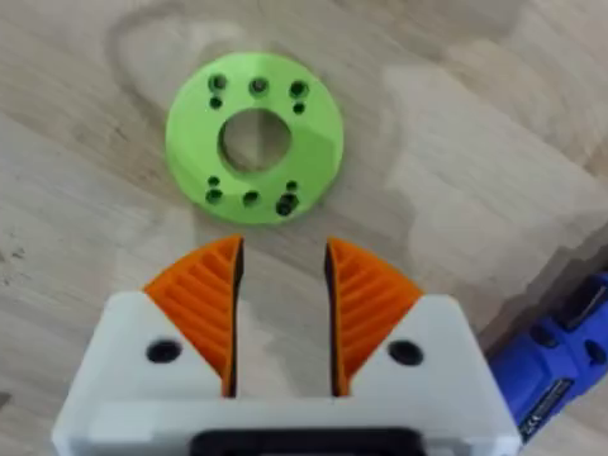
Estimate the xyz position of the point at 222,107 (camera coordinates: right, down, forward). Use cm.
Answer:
(-3.8, -5.6, 21.3)

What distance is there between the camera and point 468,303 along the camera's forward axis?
0.300 m

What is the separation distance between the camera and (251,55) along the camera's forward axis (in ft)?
0.672

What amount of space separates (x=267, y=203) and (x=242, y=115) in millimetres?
46

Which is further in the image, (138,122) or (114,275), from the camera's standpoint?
(114,275)

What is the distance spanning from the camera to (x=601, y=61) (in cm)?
24.4

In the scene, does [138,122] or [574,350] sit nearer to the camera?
[138,122]

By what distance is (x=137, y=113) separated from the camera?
0.228 meters

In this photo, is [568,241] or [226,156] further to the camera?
[568,241]

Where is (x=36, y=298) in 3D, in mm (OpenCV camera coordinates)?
(-159, 42, 266)

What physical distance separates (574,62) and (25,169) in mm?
287

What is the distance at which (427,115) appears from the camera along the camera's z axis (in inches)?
9.65

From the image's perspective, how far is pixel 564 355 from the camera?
276mm

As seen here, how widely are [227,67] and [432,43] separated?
0.102 m

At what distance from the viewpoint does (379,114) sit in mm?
242

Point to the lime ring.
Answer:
(255, 137)

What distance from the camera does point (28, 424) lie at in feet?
1.005
